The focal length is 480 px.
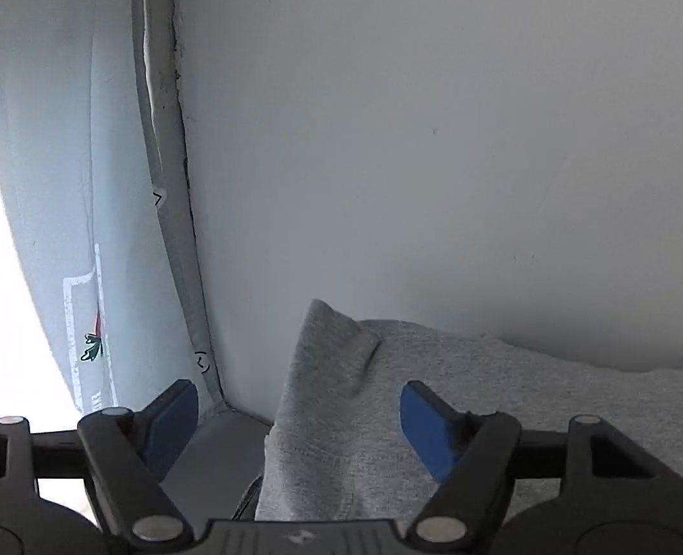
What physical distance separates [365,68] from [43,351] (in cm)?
30.0

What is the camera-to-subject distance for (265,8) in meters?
0.262

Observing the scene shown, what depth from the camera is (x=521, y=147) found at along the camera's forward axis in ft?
0.781

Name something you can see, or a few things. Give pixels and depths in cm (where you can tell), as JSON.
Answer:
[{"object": "grey garment", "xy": [529, 419]}, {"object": "white wall", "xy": [493, 67], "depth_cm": 22.4}]

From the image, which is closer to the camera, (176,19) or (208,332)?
(176,19)

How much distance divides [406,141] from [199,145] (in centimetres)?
16.2

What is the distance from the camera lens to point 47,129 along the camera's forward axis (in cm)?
26.7

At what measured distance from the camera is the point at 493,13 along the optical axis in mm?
210

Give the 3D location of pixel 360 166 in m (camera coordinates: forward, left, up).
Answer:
(0.288, -0.012, 0.068)

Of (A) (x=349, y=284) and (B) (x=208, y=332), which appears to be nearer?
(A) (x=349, y=284)

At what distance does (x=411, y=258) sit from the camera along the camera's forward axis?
30.2cm

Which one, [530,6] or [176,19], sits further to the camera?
[176,19]

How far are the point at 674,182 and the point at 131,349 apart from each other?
0.426 meters

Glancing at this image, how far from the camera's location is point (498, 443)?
0.088 metres

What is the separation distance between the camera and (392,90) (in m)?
0.256

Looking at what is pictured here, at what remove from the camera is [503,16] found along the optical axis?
20.8cm

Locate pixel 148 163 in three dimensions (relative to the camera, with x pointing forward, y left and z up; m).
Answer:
(0.365, 0.158, 0.094)

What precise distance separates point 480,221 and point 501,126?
2.27 inches
